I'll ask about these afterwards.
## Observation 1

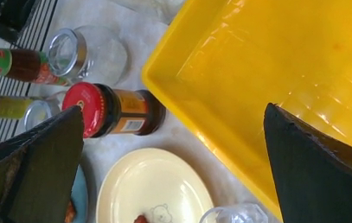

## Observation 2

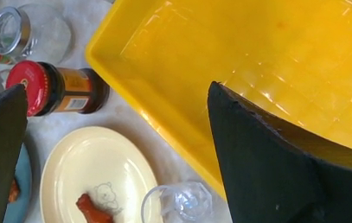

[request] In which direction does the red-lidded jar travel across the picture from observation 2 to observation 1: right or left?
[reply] Right
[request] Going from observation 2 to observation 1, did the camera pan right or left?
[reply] Left
